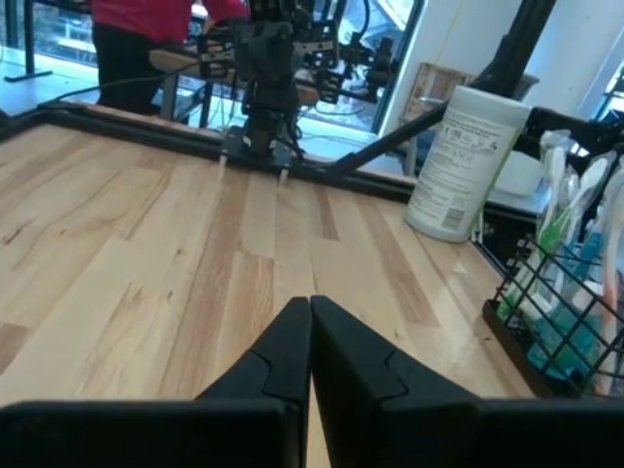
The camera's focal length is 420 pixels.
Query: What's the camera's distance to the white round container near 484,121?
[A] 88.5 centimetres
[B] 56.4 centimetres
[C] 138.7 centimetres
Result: B
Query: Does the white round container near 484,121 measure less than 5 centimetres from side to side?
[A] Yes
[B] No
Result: B
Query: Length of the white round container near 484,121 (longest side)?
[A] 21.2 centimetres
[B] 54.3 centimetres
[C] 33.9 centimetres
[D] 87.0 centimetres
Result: A
